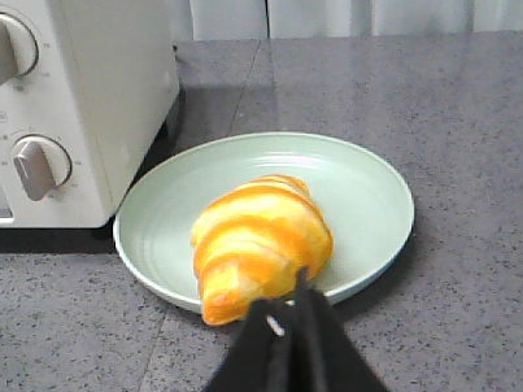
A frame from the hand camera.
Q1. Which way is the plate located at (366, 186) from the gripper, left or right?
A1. It's right for the plate located at (366, 186).

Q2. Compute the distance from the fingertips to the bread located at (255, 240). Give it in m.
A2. Estimated at 0.225m.

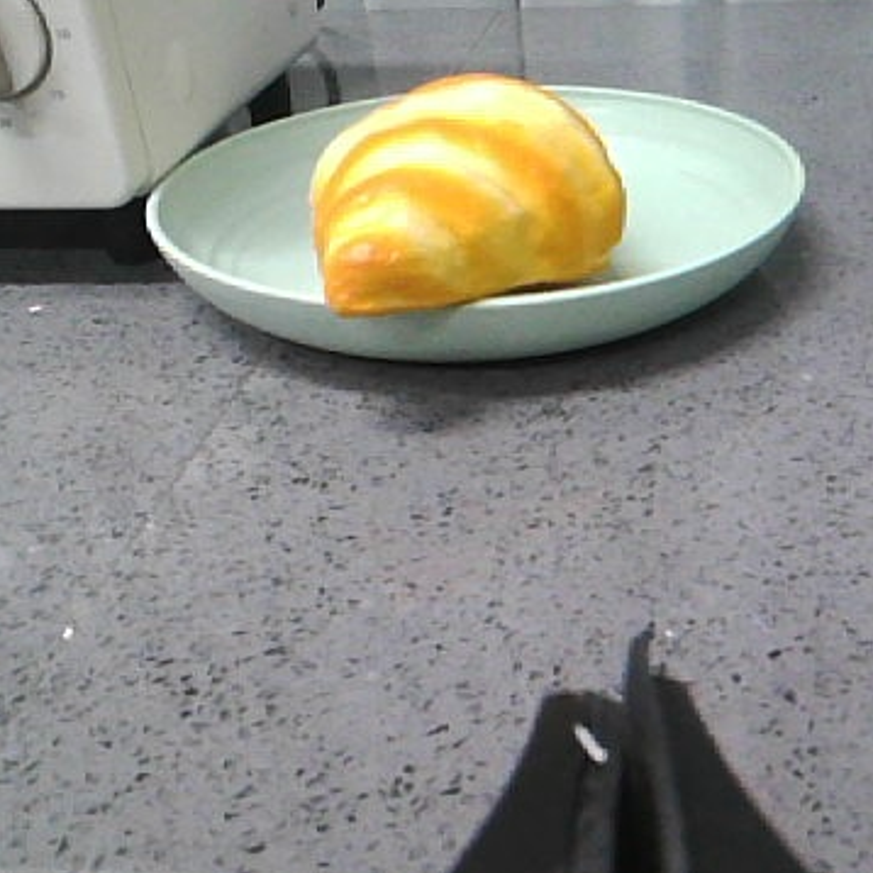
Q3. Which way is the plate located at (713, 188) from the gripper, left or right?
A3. It's right for the plate located at (713, 188).

